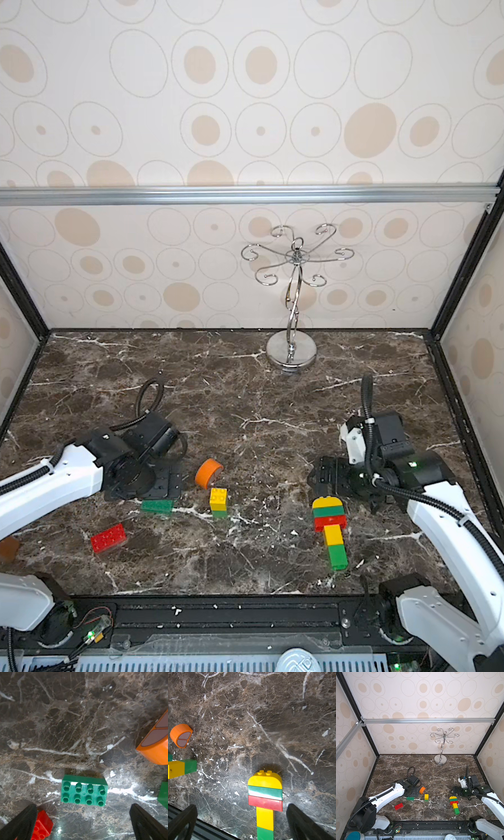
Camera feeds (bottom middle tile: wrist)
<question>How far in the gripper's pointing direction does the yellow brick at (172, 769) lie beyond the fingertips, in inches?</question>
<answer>4.9 in.</answer>
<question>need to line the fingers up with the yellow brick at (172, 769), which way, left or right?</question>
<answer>Left.</answer>
